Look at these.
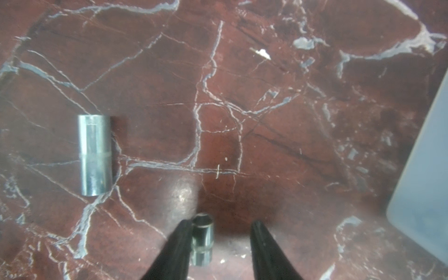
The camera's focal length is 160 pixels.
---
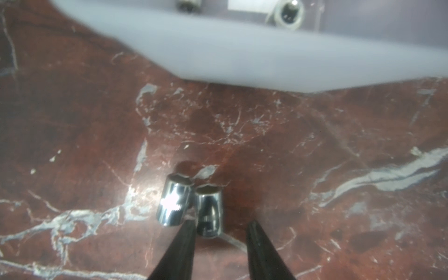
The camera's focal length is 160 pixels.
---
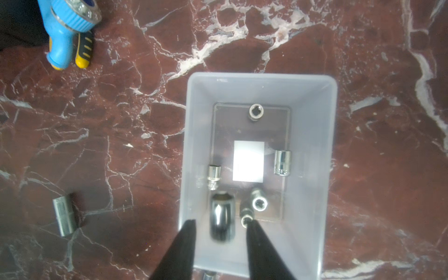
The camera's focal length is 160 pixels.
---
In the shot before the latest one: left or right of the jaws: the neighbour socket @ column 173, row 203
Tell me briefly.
Left, judging by the image.

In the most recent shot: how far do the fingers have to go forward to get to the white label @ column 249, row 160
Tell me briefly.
Around 3.8 inches to go.

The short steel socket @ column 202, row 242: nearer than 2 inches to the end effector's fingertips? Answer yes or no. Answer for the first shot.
yes

